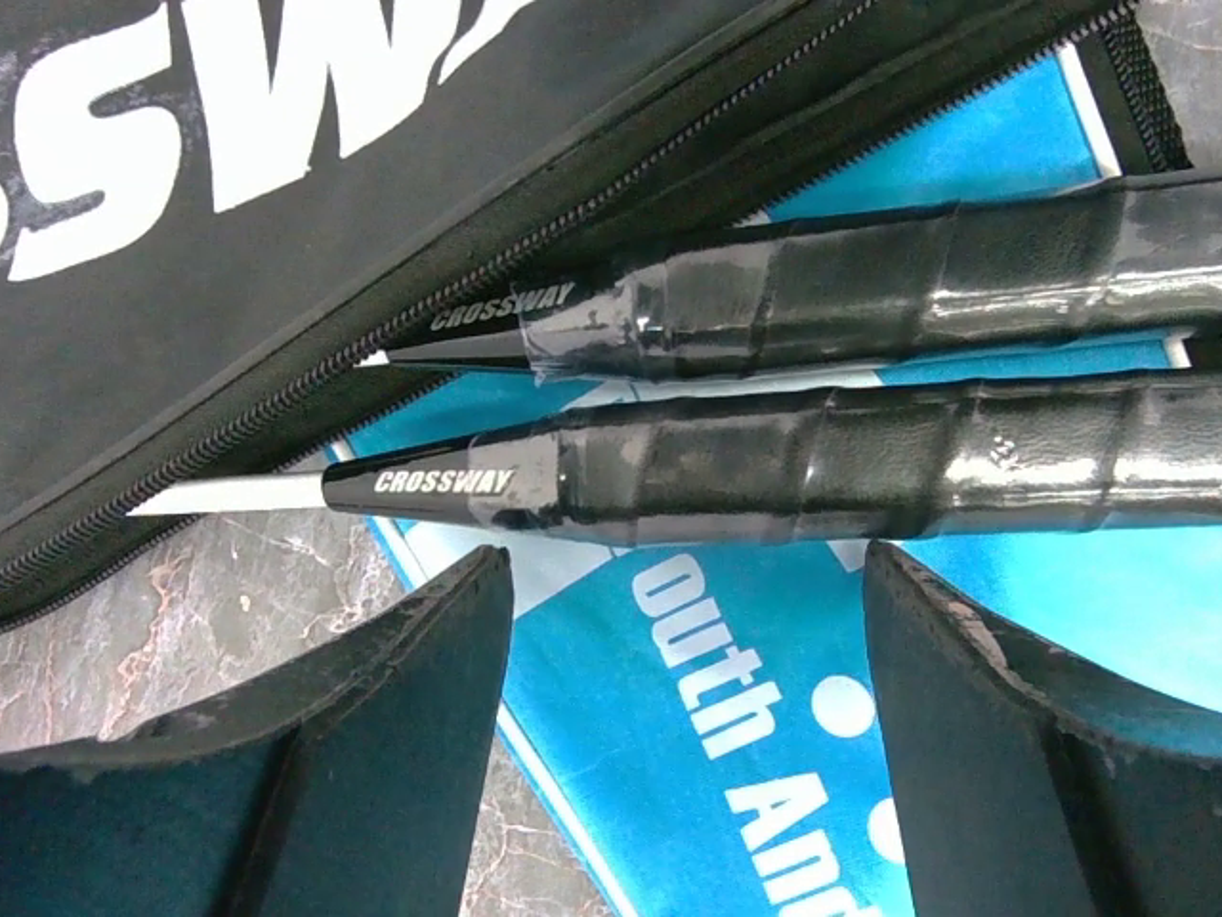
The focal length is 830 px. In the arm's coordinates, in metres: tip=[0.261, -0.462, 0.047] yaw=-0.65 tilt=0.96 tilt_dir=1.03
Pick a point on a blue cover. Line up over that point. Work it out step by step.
Blue cover: pixel (686, 721)
Going straight down, the gripper lands at: (696, 560)
Offset right in the picture ≈ -0.003 m
Offset up in the picture ≈ -0.031 m
Picture right, in the arm's axes = (cos(yaw), sin(yaw)) = (cos(-0.65), sin(-0.65)) = (0.796, -0.605)
Picture up, in the arm's axes = (-sin(yaw), cos(yaw)) = (0.605, 0.796)
Move = offset right * picture right + offset up * picture up = -0.003 * (0.796, -0.605) + (-0.031) * (0.605, 0.796) = (-0.021, -0.023) m
Goal = tip + move = (0.261, -0.462) + (-0.021, -0.023) = (0.240, -0.485) m
Length of the move = sqrt((-0.021)^2 + (-0.023)^2) = 0.031 m
Lined up before the move (within 0.02 m)? 0.031 >= 0.02, so no
